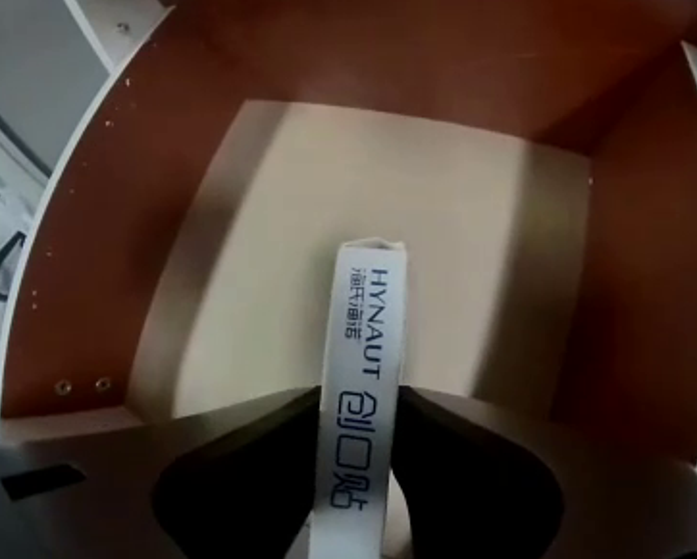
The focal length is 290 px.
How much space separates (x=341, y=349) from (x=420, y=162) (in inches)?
5.33

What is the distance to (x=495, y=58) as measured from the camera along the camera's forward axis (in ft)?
0.364

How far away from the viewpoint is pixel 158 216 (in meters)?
0.188

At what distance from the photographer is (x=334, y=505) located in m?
0.089

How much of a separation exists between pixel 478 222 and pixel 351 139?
0.103 metres

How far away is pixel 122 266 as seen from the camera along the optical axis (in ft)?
0.569

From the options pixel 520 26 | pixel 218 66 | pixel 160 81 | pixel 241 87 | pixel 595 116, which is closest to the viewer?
pixel 520 26

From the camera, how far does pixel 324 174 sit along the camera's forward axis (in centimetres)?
19.0

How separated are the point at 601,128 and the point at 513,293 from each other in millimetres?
113

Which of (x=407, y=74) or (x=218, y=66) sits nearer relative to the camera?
(x=407, y=74)

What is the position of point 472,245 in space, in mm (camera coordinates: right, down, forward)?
(73, -19, 161)

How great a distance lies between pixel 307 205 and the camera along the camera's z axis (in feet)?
0.620

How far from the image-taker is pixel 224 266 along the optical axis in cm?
19.6

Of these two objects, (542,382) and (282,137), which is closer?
(542,382)

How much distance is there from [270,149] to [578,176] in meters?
0.217

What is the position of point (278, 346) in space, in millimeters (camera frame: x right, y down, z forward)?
(-43, 41, 179)

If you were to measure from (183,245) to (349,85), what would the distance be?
0.165 m

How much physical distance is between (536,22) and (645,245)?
10.9 cm

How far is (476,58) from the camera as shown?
0.379 ft

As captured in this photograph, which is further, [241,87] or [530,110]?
[241,87]

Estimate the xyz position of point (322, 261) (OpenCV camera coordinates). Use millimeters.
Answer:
(-16, -11, 181)

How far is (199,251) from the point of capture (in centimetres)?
20.1

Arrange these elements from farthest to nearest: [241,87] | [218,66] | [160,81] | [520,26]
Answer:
[241,87]
[218,66]
[160,81]
[520,26]
